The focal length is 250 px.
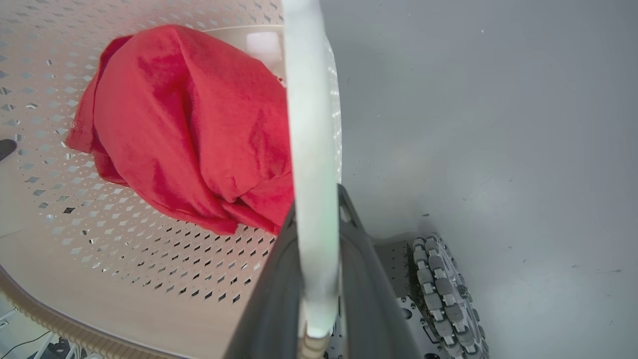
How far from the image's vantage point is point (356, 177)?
0.472m

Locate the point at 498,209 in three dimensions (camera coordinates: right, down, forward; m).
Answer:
(0.314, 0.056, 0.419)

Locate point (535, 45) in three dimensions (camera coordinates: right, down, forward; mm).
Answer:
(308, -185, 331)

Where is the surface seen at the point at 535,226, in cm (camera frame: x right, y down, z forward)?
(37.4, 8.5, 40.9)

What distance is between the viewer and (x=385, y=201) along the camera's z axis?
0.471 m

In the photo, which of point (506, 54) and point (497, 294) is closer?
point (506, 54)

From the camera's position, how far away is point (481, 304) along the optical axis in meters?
0.485

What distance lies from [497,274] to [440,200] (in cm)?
19.0

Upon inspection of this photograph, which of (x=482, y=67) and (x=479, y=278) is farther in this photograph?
(x=479, y=278)

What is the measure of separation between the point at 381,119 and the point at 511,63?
20.0cm

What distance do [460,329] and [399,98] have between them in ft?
1.125

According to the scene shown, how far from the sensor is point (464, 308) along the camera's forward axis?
34.0cm

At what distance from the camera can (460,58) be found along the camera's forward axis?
365mm

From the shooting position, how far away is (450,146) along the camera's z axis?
16.08 inches

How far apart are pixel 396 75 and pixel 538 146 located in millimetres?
248

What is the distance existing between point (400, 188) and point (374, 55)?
235 mm

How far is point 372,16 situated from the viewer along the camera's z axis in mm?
377

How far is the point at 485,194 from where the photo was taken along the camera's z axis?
1.369ft

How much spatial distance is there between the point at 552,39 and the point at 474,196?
252mm

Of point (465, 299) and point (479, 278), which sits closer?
point (465, 299)

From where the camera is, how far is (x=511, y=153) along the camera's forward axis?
385mm
